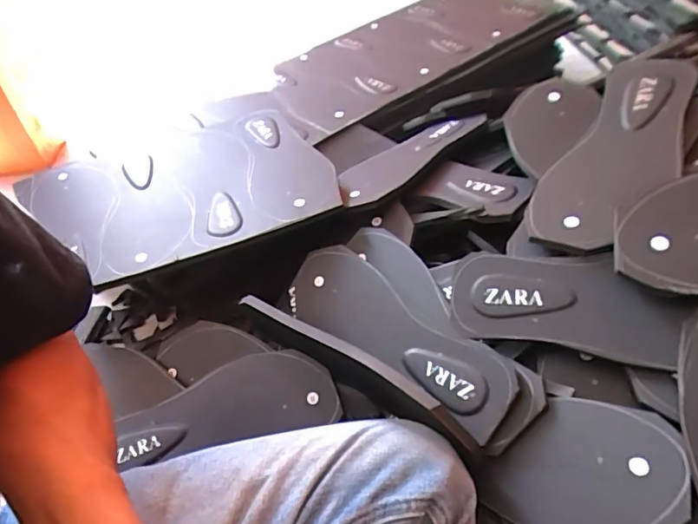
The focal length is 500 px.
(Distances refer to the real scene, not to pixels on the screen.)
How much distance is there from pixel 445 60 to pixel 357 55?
5.73 inches

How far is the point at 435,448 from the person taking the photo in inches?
14.41

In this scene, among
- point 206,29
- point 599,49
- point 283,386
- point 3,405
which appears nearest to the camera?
point 3,405

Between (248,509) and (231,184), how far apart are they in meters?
0.376

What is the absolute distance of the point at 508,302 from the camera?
435 millimetres

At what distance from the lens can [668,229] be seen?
391mm

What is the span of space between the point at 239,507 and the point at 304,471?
0.050 m

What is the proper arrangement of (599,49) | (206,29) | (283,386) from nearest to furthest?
(283,386) < (206,29) < (599,49)

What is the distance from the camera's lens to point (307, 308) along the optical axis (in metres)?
0.544

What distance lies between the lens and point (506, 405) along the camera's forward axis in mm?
405

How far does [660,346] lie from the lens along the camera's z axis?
379 millimetres

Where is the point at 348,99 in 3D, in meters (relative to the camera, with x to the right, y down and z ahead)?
(-0.003, -0.243, 0.749)

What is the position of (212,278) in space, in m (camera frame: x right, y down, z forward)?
(-0.172, 0.021, 0.616)

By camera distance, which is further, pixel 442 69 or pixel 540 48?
pixel 540 48

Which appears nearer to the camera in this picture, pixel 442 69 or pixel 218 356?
pixel 218 356

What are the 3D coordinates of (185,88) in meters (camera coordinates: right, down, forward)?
(-0.272, -0.288, 0.813)

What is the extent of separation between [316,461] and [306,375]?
12.4 centimetres

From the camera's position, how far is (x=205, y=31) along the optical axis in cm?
65.2

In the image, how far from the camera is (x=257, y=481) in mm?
352

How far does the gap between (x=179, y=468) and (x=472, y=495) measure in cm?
21.7

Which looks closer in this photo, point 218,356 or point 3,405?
point 3,405

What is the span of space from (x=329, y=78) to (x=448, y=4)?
25.8 centimetres

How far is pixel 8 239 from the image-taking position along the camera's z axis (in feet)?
0.865
